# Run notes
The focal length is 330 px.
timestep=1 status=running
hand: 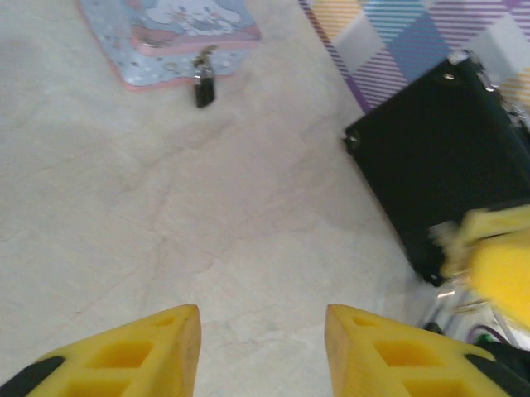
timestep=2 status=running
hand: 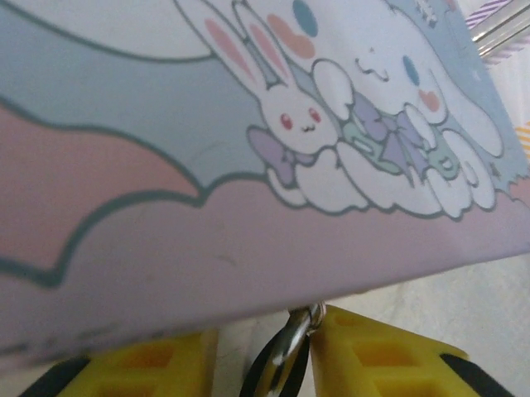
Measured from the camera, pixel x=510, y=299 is 23.9 centimeters away.
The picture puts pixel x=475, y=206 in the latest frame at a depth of 7.0 centimeters.
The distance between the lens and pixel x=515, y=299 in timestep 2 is 24.6 centimeters.
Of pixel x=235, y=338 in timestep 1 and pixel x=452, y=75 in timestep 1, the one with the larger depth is pixel x=452, y=75 in timestep 1.
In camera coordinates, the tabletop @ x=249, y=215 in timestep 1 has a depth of 39.2 centimeters.
